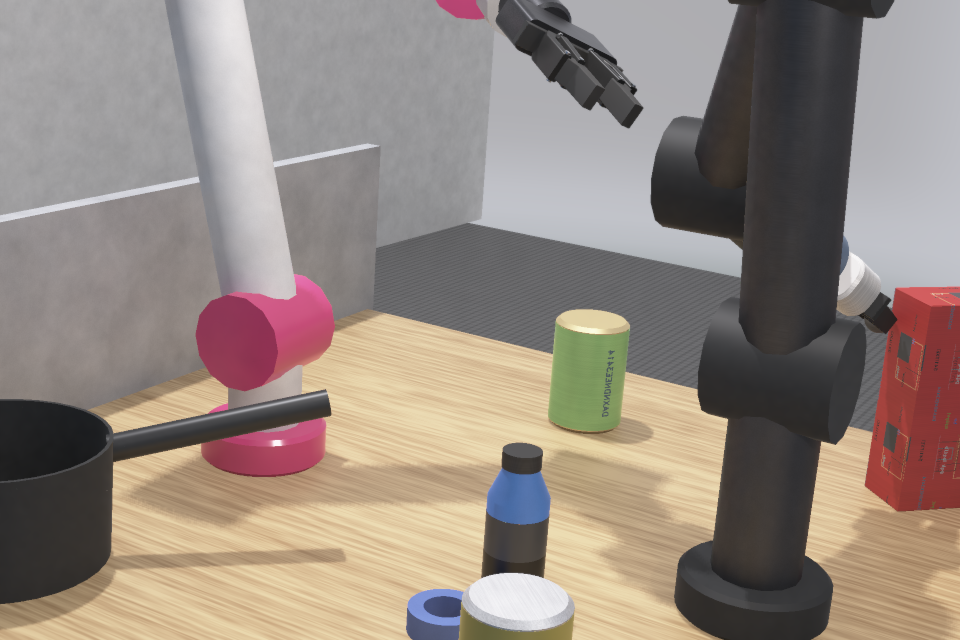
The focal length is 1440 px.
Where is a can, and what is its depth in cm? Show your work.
Pixel: (588, 371)
Edges: (583, 433), (594, 310)
Size in pixels = sqrt((594 - 583)**2 + (433 - 310)**2) = 123 px
Real size ~ 12.4 cm
Distance = focal length * real size / size in pixels = 1440 * 12.4 / 123 = 145.2 cm
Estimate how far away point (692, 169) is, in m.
1.089
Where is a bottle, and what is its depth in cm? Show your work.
Pixel: (517, 514)
Edges: (486, 509), (549, 514)
Size in pixels = sqrt((549 - 486)**2 + (514 - 509)**2) = 63 px
Real size ~ 4.7 cm
Distance = focal length * real size / size in pixels = 1440 * 4.7 / 63 = 107.4 cm
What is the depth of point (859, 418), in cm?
426.8
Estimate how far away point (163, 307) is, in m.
1.470
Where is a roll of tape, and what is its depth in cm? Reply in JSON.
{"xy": [434, 615], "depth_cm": 105.0}
